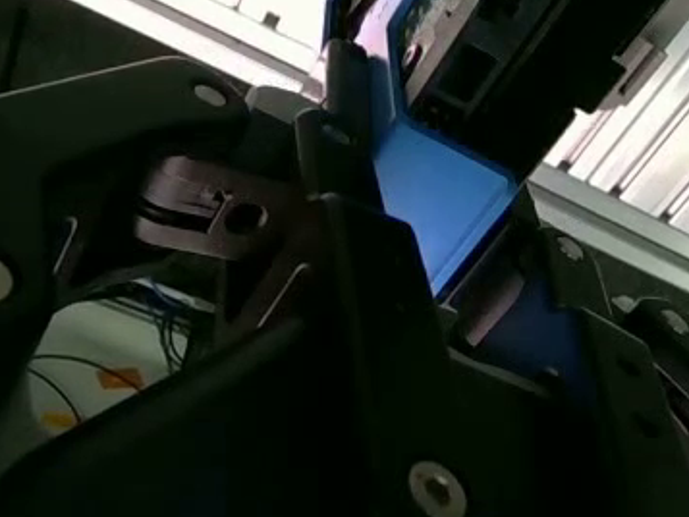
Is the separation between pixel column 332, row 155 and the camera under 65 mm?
No

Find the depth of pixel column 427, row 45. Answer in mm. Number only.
138

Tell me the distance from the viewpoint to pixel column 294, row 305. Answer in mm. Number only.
95

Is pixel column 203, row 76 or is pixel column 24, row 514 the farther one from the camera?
pixel column 203, row 76

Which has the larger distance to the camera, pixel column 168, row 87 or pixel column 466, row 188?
pixel column 466, row 188

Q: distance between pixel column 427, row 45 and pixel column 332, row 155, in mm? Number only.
40

